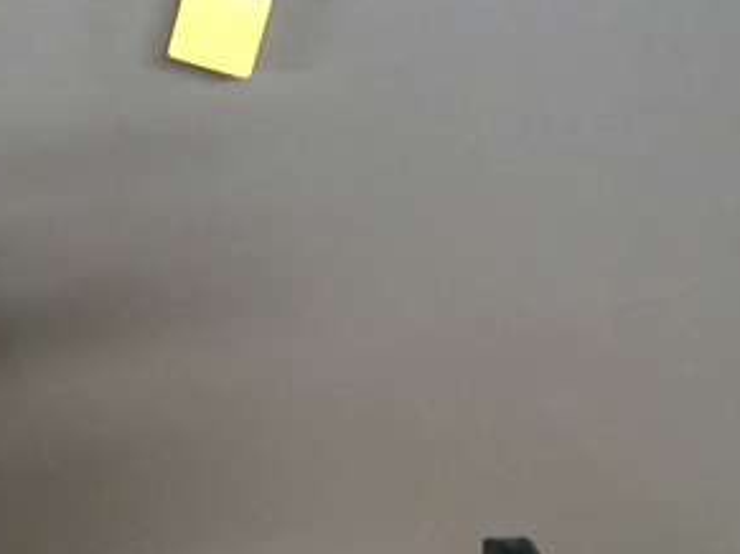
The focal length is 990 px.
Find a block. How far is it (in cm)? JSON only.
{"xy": [219, 21], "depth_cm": 58.5}
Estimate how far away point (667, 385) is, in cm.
68.3
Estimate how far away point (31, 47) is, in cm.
62.0
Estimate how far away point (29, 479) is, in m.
0.687
